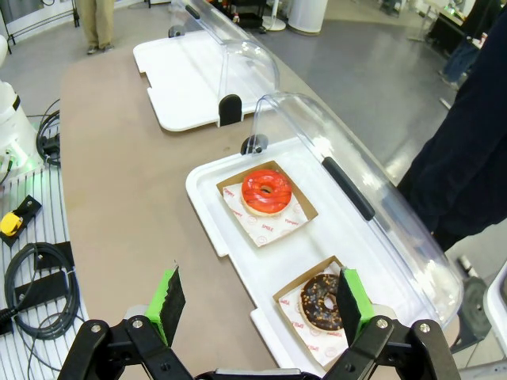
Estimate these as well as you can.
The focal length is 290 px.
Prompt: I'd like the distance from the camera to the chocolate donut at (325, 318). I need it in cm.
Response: approx. 39.3 centimetres

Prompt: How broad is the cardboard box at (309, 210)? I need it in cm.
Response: approx. 12.5 centimetres

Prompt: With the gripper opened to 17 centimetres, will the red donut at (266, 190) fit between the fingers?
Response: yes

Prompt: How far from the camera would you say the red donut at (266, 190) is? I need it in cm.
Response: approx. 50.9 centimetres

